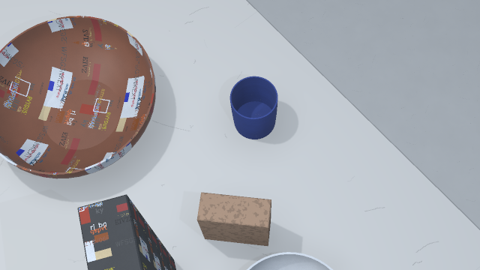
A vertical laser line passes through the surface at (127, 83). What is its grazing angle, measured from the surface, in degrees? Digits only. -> 59
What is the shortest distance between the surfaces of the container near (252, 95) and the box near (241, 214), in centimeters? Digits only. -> 8.1
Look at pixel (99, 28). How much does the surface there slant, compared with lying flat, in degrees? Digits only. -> 76
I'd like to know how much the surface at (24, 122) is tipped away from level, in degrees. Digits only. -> 33
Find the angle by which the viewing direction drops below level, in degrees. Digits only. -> 67
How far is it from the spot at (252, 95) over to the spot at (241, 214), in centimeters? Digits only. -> 15.1
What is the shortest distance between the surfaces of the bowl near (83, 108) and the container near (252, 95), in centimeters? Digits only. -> 7.2
